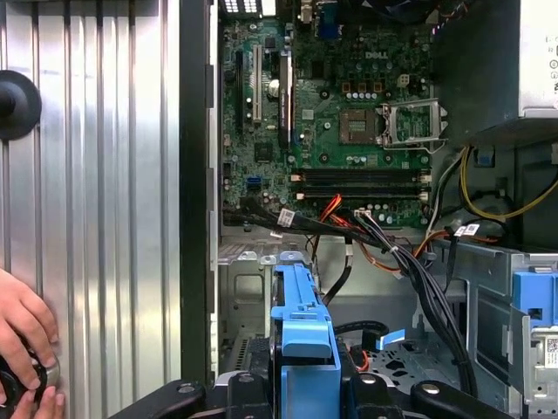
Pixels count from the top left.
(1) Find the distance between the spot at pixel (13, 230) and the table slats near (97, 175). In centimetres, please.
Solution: ~12.8 centimetres.
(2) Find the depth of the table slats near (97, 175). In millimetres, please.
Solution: ~424 millimetres.
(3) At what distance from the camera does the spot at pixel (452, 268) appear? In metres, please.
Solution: ~0.332 metres.
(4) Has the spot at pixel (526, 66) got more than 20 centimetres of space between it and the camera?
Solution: Yes.
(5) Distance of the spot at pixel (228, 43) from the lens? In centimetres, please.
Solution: ~40.4 centimetres.
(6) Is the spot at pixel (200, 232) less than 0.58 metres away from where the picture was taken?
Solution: Yes.
